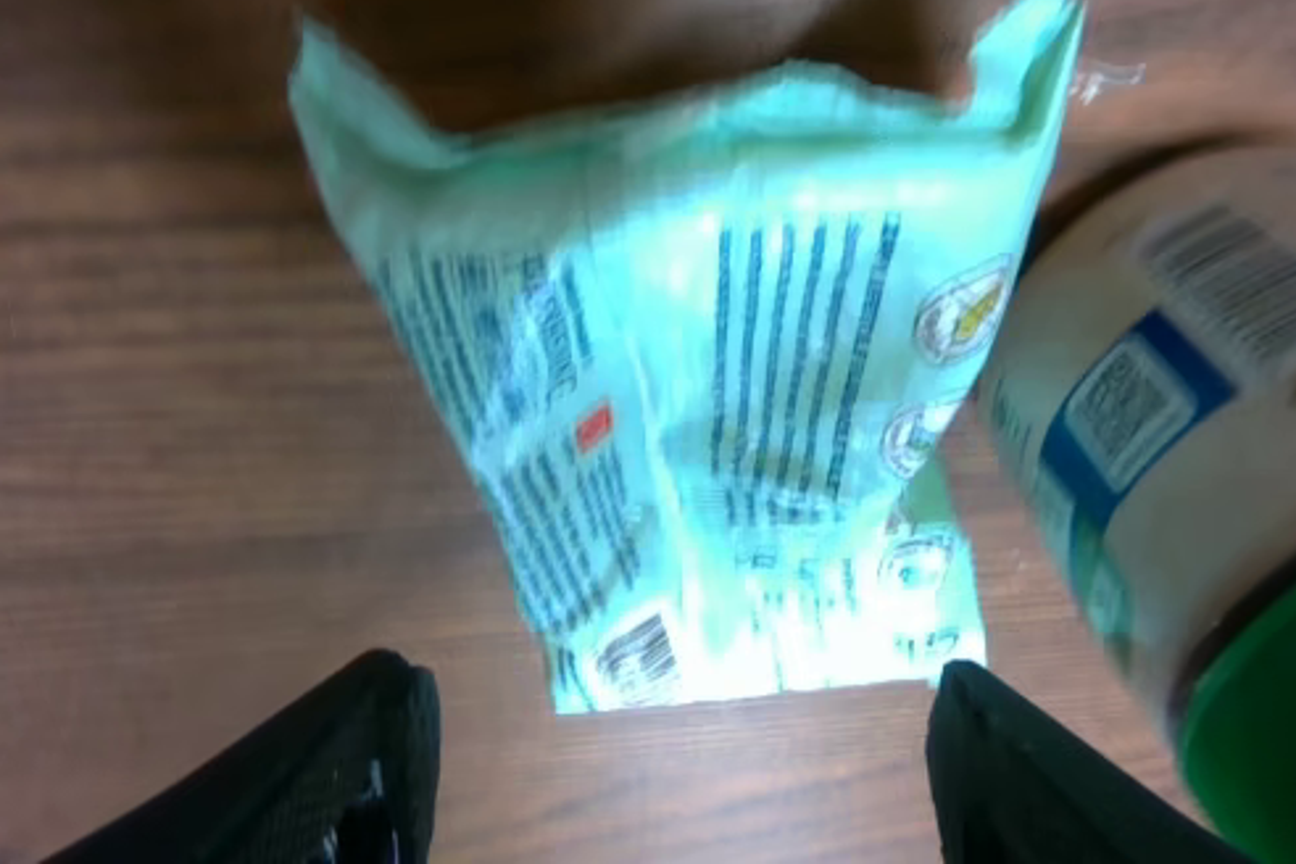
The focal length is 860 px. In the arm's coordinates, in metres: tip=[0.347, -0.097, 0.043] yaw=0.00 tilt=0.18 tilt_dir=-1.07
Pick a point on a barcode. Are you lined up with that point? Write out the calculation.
Barcode: at (1265, 296)
Where the gripper would land: (651, 415)
Gap right in the image ≈ 0.067 m
Gap up in the image ≈ 0.037 m
Image right, in the arm's axes = (cos(yaw), sin(yaw)) = (cos(0.00), sin(0.00)) = (1.000, 0.000)
Image up, in the arm's axes = (-sin(yaw), cos(yaw)) = (0.000, 1.000)
Move = gap right · image right + gap up · image up = 0.067 · (1.000, 0.000) + 0.037 · (0.000, 1.000) = (0.067, 0.037) m
Target = tip + move = (0.347, -0.097) + (0.067, 0.037) = (0.414, -0.060) m
Distance to move = √(0.067² + 0.037²) = 0.077 m
Lined up (within 0.02 m)? 0.077 ≥ 0.02, so no
